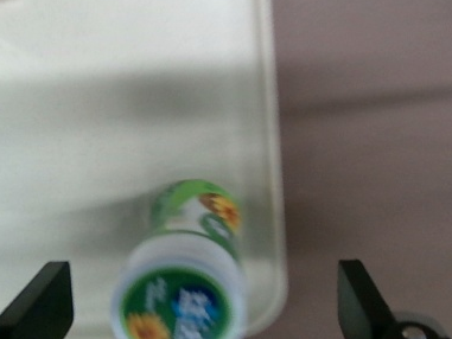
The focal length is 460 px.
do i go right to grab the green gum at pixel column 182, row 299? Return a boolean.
False

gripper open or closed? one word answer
Open

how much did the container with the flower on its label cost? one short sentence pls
The photo doesn't show what it cost.

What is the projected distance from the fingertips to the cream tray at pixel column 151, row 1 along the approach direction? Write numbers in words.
Nine centimetres.

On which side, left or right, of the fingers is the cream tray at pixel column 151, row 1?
Left.

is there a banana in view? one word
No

